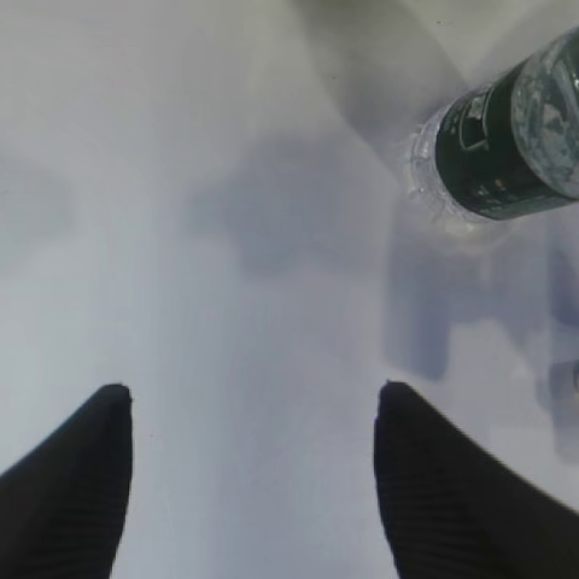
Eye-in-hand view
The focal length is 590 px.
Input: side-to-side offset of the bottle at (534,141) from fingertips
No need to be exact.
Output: Right 9 cm.
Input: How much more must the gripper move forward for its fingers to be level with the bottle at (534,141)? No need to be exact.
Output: 9 cm.
